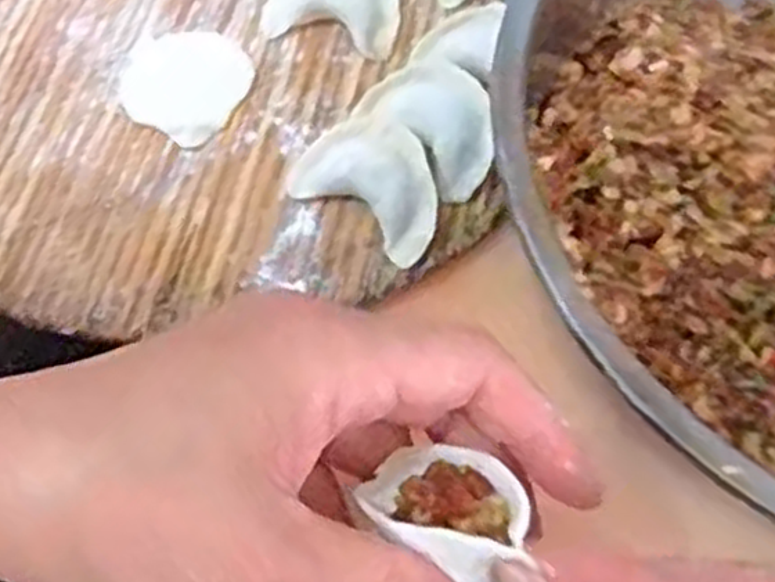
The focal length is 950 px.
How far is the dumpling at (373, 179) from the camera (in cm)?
35.9
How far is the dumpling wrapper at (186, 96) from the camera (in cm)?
39.3
